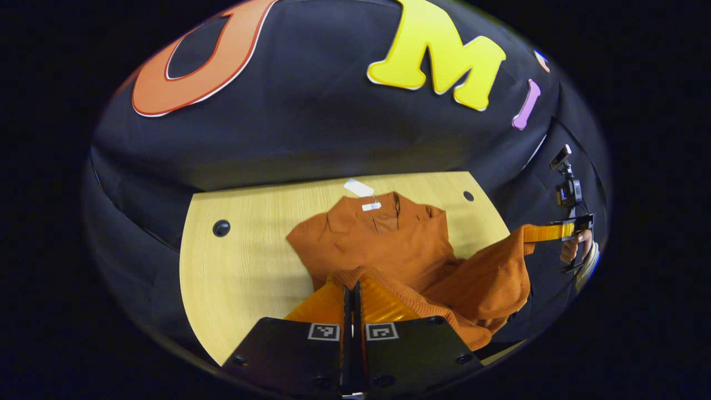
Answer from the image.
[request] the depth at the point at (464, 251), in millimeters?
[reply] Close to 435 mm.
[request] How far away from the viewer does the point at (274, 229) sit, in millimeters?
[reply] Depth: 400 mm.
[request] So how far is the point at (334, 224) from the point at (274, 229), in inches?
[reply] approx 6 in
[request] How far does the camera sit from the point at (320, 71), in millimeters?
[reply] About 188 mm from the camera.
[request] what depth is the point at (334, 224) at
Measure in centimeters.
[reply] 42 cm or so.
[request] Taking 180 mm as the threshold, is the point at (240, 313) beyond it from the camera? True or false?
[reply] True.
